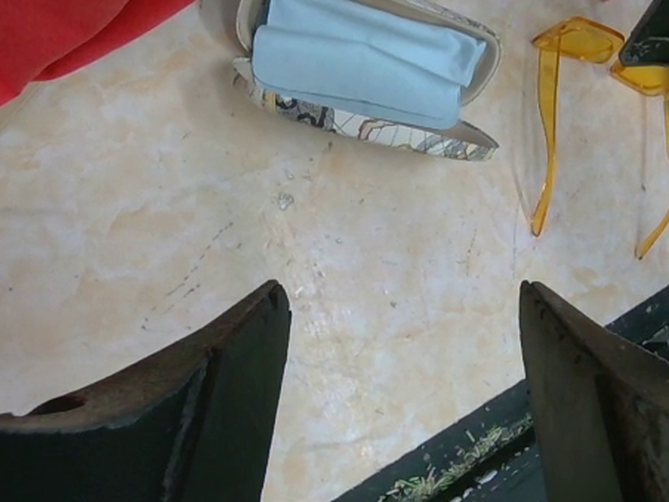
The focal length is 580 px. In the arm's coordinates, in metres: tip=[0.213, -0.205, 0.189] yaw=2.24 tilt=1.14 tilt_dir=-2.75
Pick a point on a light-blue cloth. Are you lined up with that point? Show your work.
Light-blue cloth: at (329, 51)
Going straight down, the gripper lands at: (236, 318)
Offset right in the image ≈ 0.038 m
Offset up in the image ≈ 0.147 m
Image right, in the arm's axes = (cos(yaw), sin(yaw)) = (cos(2.24), sin(2.24)) = (-0.620, 0.784)
Image up, in the arm's axes = (-sin(yaw), cos(yaw)) = (-0.784, -0.620)
Move = offset right · image right + offset up · image up = 0.038 · (-0.620, 0.784) + 0.147 · (-0.784, -0.620) = (-0.139, -0.061) m
Goal = tip + move = (0.213, -0.205) + (-0.139, -0.061) = (0.074, -0.266) m
Length of the move = √((-0.139)² + (-0.061)²) = 0.152 m
Lined up (within 0.02 m)? 0.152 ≥ 0.02, so no
